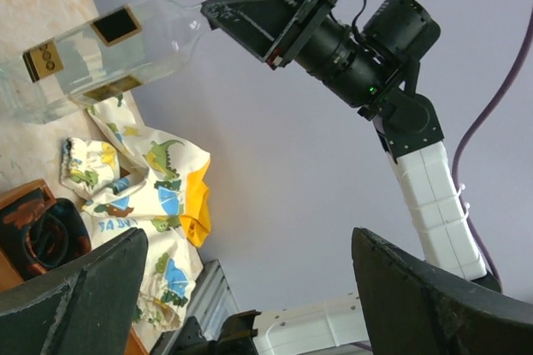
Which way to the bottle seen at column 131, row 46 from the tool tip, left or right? Left.
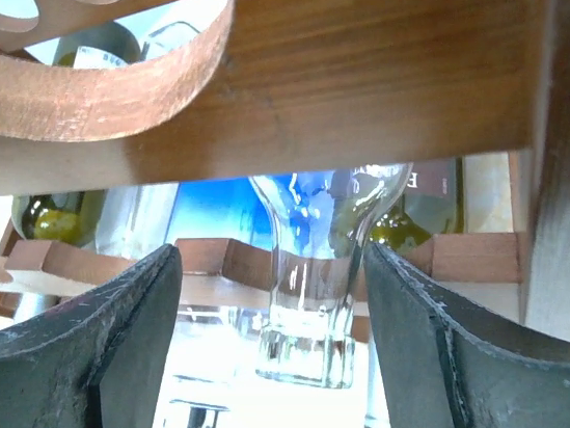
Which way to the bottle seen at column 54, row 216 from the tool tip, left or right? Left.
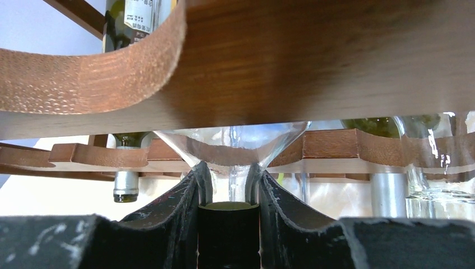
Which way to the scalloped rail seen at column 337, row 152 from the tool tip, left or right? Right.
